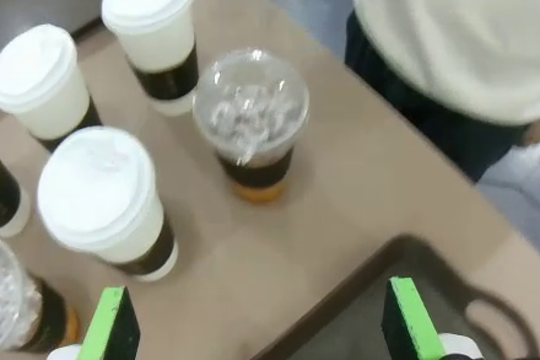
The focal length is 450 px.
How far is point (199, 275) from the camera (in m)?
0.42
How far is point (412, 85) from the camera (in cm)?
59.5
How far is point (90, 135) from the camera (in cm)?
29.6
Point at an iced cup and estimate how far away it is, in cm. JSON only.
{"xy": [252, 95], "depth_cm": 31.5}
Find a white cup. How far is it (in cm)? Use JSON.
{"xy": [100, 203], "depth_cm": 27.5}
